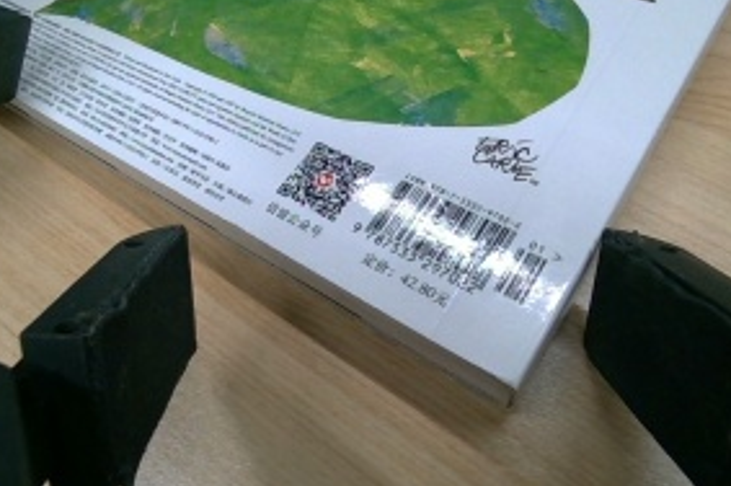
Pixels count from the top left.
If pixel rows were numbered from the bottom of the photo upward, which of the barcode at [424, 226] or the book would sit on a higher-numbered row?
the book

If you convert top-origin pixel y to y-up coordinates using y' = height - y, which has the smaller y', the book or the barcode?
the barcode

